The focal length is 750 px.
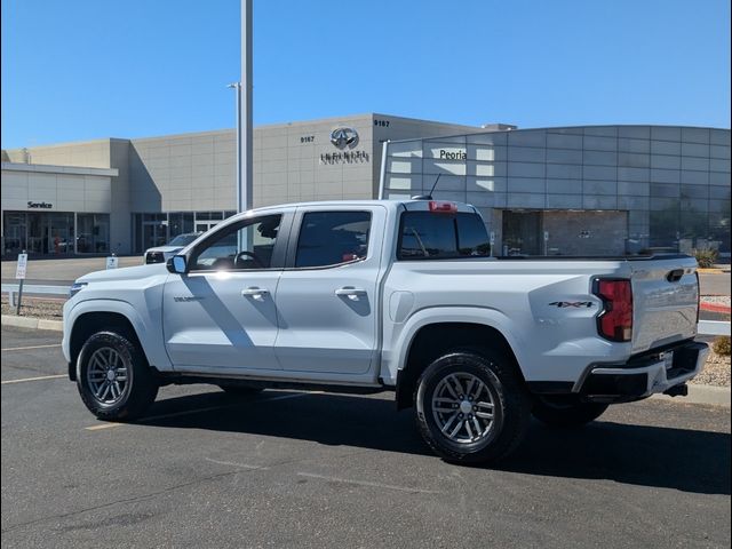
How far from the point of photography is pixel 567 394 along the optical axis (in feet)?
17.3

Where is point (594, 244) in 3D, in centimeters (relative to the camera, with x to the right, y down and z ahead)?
(1612, -214, 5275)

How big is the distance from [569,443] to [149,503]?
137 inches

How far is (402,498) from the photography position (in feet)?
16.1

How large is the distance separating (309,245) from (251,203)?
1007 centimetres

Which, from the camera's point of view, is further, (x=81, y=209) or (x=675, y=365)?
(x=81, y=209)

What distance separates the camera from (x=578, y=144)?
50.9 m

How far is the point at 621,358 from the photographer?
5.06m

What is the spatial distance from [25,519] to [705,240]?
55742mm

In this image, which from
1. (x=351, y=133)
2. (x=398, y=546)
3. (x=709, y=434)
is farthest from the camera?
(x=351, y=133)

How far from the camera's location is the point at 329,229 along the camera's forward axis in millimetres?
6422

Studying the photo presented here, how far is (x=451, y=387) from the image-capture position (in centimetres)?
566

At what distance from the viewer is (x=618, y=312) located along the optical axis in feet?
16.5

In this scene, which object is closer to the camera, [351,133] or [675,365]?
[675,365]

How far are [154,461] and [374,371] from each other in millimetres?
1830

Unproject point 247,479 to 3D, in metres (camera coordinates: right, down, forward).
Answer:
(-0.84, 1.46, 5.31)

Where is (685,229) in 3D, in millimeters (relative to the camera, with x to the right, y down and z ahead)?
(22833, -3227, 53344)

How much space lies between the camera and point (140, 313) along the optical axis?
6.88 meters

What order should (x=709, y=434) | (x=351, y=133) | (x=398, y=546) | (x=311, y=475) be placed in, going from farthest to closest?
(x=351, y=133) → (x=709, y=434) → (x=311, y=475) → (x=398, y=546)

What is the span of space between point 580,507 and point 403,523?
1.17 metres

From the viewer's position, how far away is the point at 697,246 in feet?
173

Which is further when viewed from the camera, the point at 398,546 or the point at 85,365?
the point at 85,365

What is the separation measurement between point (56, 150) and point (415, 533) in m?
66.6
